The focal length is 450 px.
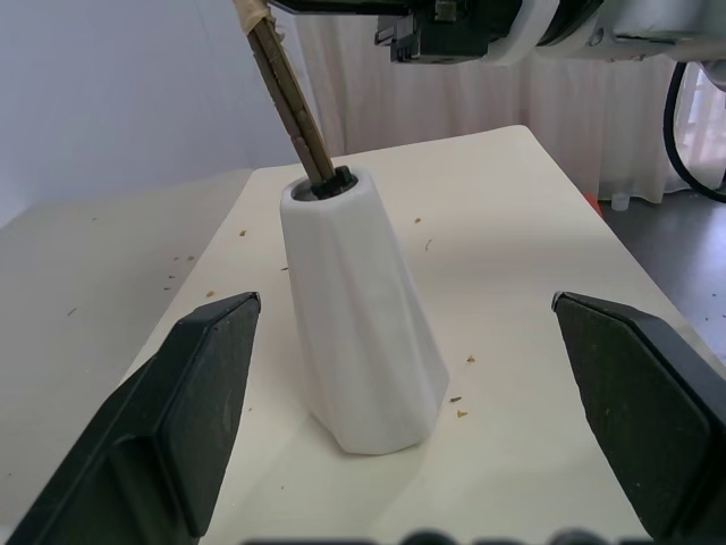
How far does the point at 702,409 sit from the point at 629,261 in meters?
0.322

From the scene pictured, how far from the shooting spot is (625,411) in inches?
3.01

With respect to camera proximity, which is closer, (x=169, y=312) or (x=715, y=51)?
(x=715, y=51)

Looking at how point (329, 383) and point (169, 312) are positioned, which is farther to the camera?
point (169, 312)

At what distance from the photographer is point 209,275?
44.9 cm

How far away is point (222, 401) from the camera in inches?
3.13

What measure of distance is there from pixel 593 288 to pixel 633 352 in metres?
0.276

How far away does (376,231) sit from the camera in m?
0.189

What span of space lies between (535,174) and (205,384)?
1.630 feet

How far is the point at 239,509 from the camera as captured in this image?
0.784ft

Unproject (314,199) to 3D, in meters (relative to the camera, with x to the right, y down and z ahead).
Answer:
(-0.020, -0.031, 0.189)

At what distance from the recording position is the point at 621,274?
32.9 cm

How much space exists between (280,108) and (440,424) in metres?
0.188

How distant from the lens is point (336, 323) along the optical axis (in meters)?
0.200

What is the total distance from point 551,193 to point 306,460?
35.5 centimetres

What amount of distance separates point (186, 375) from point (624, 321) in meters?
0.074

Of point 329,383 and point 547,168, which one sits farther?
point 547,168

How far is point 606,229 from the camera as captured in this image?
379mm

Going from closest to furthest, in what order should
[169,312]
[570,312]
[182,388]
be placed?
[182,388]
[570,312]
[169,312]

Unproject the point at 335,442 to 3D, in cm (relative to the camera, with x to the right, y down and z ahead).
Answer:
(-1.6, 9.8, 26.0)

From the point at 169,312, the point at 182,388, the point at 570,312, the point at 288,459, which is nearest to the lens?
the point at 182,388

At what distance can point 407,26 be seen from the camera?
0.538ft

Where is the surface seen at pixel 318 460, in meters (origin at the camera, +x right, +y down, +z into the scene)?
(-0.026, 0.106, 0.253)
